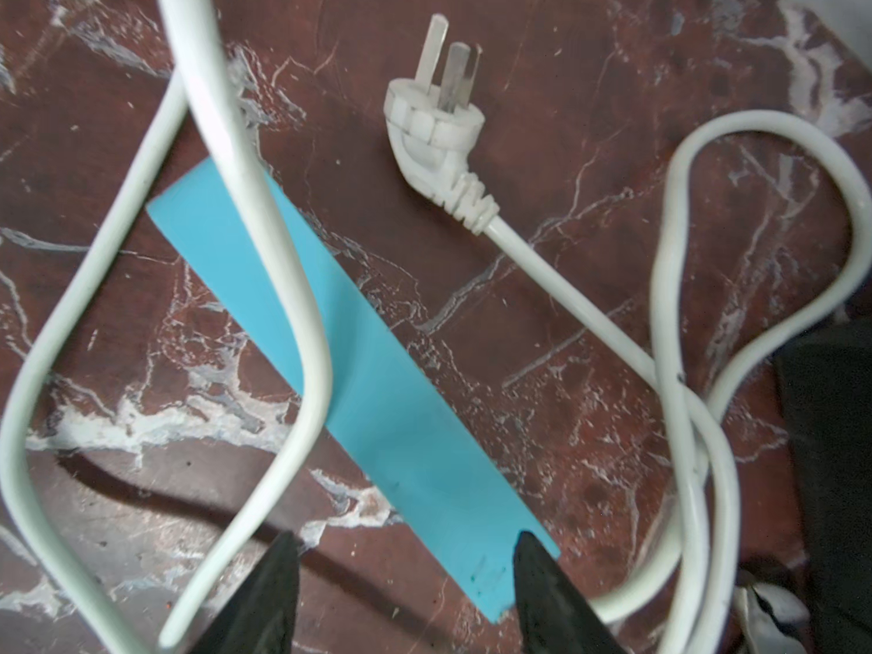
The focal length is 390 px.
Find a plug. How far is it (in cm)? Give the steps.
Position in the image: (434, 120)
Edge pixels: (387, 131), (484, 120)
Size in the image = √((484 − 387)² + (131 − 120)²) = 98 px
Real size ≈ 3.4 cm
Depth = focal length × real size ÷ size in the image = 390 × 3.4 ÷ 98 = 13.5 cm
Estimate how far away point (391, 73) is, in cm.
15.3
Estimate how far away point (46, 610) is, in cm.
15.6
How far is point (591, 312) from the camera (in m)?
0.162
